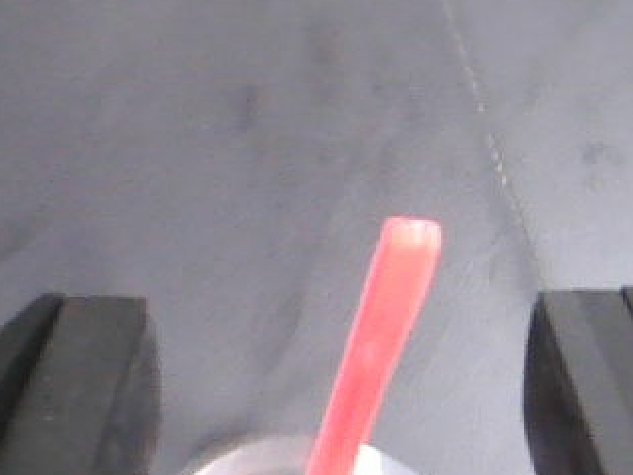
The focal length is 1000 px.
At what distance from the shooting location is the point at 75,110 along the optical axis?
234mm

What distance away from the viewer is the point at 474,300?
240 millimetres

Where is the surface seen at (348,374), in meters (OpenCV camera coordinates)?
(0.005, 0.019, 0.143)

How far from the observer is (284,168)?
9.41 inches

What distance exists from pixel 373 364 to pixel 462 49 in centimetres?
13.0

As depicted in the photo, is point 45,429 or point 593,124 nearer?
point 45,429

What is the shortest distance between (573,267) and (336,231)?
0.059 meters

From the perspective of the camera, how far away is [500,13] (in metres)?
0.250

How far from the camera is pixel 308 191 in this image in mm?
239

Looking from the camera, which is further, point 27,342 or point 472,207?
point 472,207

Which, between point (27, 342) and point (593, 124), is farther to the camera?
point (593, 124)

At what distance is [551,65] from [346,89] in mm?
53

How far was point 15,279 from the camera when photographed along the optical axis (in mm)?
228

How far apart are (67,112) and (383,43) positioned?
78 mm

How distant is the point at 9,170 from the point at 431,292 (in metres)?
0.102

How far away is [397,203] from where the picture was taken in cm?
24.1

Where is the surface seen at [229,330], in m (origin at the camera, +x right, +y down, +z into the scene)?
(-0.020, 0.021, 0.233)

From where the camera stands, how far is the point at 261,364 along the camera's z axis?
0.233 m

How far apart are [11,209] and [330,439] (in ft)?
0.364

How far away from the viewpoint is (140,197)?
0.234 m

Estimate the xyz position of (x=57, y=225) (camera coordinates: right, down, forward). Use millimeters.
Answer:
(-58, -3, 231)
